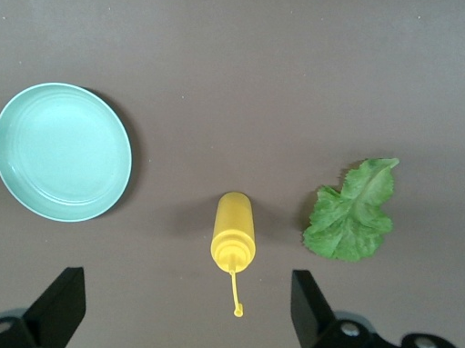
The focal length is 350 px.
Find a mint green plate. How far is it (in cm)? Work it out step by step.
Location: (61, 143)
Edge pixels: (10, 100), (114, 204)
Apparent size = sqrt((114 - 10)^2 + (204 - 100)^2) = 147 px
True size: about 19.9 cm
Depth = focal length * true size / apparent size = 350 * 19.9 / 147 = 47.4 cm
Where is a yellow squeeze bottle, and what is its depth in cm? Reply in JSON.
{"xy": [233, 248], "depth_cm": 31.4}
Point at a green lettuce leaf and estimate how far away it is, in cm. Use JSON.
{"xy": [348, 225], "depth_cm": 49.0}
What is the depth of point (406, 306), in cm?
52.2
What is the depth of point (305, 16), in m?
0.446
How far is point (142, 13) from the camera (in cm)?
46.2
